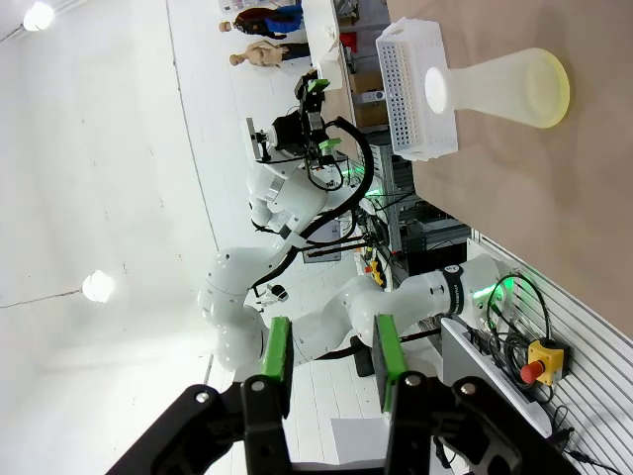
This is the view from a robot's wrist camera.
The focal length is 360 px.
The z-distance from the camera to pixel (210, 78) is 383 centimeters.
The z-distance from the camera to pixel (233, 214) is 431 centimeters.
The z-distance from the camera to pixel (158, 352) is 358 centimeters.
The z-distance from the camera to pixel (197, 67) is 376 centimeters.
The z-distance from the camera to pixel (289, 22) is 338 centimeters.
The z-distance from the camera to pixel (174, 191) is 408 centimeters.
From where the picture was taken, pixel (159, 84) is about 371 centimeters away.
